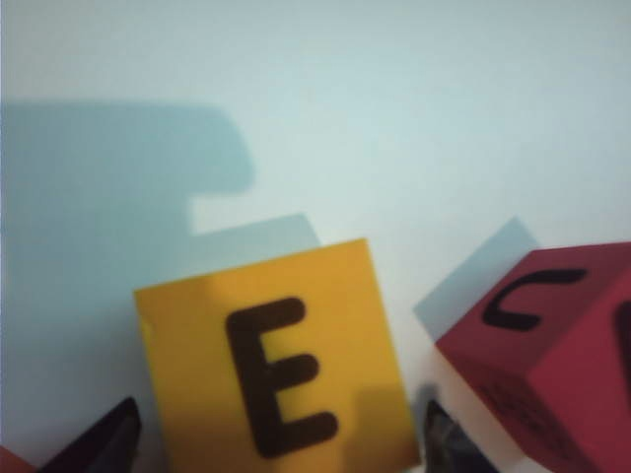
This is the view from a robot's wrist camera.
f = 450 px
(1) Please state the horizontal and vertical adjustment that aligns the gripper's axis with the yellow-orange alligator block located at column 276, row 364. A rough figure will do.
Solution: Left by 0 cm, up by 1 cm
